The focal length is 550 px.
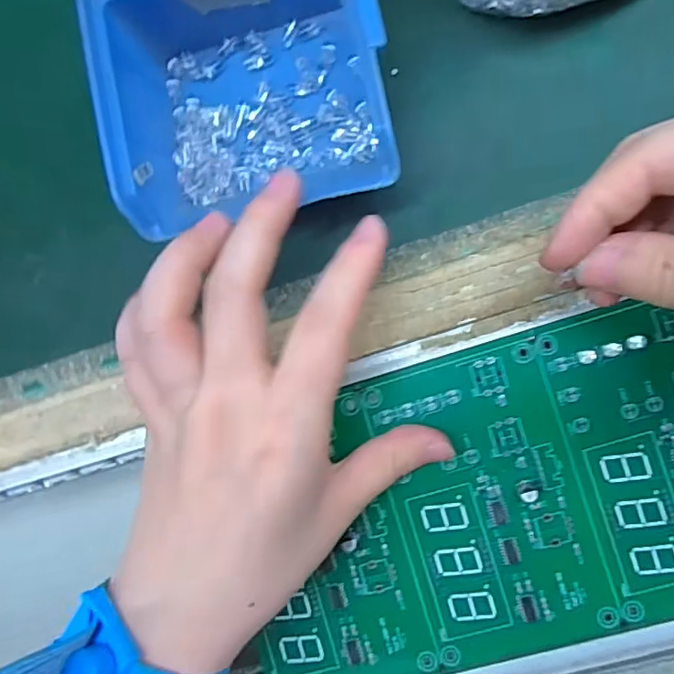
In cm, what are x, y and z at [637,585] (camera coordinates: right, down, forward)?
(12.3, 10.1, 21.0)

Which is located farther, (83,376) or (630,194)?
(83,376)

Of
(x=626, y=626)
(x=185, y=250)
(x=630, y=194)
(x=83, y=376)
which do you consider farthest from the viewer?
(x=83, y=376)

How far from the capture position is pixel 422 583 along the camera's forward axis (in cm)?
23.1

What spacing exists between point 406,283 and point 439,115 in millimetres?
71

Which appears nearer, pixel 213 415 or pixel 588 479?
pixel 213 415

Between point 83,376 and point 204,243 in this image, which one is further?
point 83,376

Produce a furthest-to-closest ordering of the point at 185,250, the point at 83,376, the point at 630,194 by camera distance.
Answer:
the point at 83,376, the point at 185,250, the point at 630,194

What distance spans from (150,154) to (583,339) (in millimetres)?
188

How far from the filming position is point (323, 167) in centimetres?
23.6

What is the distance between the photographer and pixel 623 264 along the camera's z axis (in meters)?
0.155

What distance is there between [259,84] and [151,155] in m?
0.056

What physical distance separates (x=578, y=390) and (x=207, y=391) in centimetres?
14.5

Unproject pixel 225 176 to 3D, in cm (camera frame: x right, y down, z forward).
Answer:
(-4.5, -6.7, 24.0)

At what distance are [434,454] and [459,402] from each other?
2.6 centimetres

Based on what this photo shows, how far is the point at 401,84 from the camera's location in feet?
0.757

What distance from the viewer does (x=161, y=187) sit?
227 millimetres

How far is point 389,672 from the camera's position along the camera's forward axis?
0.768 feet

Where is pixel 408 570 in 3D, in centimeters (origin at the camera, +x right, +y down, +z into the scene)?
(3.2, 10.0, 23.3)

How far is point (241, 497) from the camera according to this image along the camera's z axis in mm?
179

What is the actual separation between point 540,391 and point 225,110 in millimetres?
179

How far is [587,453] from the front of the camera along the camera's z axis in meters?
0.216

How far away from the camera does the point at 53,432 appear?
10.40 inches
